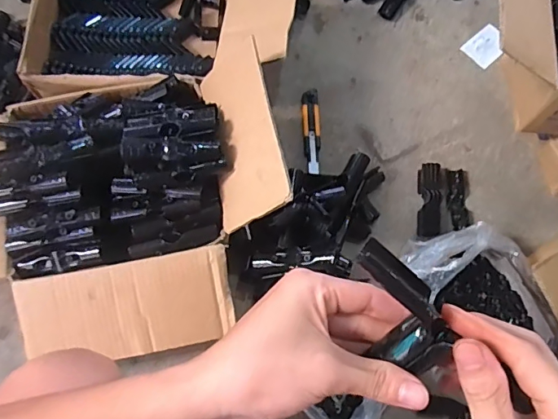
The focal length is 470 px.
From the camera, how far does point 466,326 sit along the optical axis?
27.8 cm

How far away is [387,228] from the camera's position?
84.2cm

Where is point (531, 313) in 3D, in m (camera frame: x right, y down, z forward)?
(0.394, 0.162, 0.737)

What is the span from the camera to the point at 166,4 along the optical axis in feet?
3.026

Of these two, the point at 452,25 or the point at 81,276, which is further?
the point at 452,25

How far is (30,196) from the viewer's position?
0.656 m

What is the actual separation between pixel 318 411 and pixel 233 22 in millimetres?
632

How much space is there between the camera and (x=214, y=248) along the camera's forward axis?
0.686 m

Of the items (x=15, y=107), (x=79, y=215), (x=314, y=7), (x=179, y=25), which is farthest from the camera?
(x=314, y=7)

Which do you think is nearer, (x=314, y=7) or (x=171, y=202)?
(x=171, y=202)

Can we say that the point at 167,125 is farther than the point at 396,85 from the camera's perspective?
No

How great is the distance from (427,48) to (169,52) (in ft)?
1.695

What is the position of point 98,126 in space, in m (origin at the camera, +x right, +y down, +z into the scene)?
(-0.270, -0.123, 0.705)

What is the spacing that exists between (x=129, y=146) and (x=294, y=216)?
260 millimetres

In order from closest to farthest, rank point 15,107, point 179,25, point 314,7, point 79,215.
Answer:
point 79,215 → point 15,107 → point 179,25 → point 314,7

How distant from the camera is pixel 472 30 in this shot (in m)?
0.986

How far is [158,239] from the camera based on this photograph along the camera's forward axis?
692 mm

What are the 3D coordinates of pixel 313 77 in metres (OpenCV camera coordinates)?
(0.069, -0.264, 0.948)

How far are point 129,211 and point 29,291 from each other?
0.176m

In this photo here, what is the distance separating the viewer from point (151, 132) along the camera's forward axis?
668 mm

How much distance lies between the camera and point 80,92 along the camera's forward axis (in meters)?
0.771

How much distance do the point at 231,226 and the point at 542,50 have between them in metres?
0.482

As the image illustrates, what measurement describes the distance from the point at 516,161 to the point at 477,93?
15.7 centimetres
